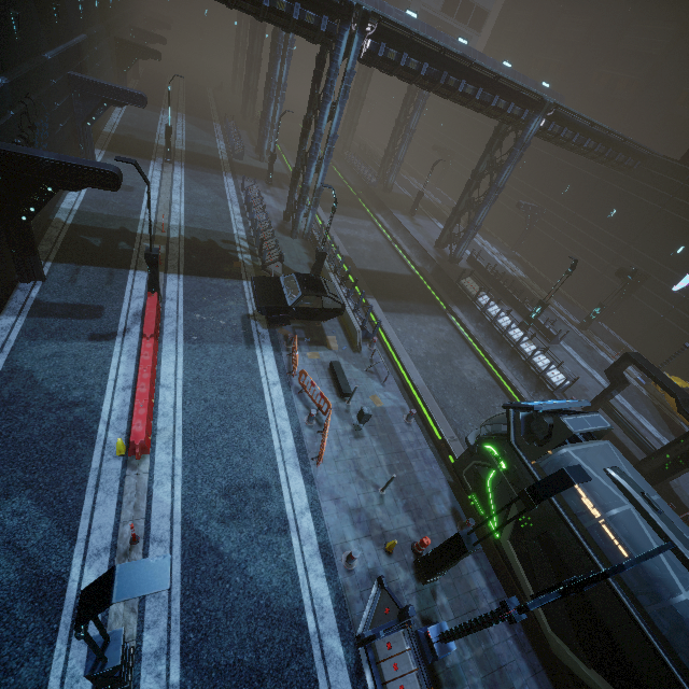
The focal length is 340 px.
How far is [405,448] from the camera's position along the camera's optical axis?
13.2 meters

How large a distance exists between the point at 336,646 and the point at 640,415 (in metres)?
22.0

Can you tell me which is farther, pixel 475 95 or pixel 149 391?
pixel 475 95

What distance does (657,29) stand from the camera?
3909 cm

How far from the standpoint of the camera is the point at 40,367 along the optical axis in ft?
36.1

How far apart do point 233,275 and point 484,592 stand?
55.1ft

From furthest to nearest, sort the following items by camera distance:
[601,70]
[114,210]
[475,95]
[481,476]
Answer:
1. [601,70]
2. [475,95]
3. [114,210]
4. [481,476]

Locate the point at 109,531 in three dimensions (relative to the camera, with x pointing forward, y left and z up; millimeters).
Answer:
(8500, 5804, -4609)

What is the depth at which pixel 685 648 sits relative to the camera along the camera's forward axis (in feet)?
26.3

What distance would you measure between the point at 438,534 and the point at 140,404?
33.3 ft

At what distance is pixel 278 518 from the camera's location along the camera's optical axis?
9930 mm

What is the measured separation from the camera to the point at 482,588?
1030 centimetres

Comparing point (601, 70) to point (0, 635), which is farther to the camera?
point (601, 70)

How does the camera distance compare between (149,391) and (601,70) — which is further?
(601,70)

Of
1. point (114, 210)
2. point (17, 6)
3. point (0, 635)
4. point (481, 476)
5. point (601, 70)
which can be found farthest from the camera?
point (601, 70)

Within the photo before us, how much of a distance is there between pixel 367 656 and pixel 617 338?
31.2 meters

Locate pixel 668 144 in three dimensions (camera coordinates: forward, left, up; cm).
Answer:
(3834, -3601, 2223)

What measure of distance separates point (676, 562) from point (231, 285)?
1868 cm

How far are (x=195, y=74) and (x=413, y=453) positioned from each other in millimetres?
68328

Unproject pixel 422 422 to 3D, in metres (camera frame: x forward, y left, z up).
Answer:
(16.00, -3.62, -3.62)

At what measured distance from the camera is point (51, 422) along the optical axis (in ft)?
32.5

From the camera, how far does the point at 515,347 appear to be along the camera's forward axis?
21.8 metres

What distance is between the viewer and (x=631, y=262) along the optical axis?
28578 mm
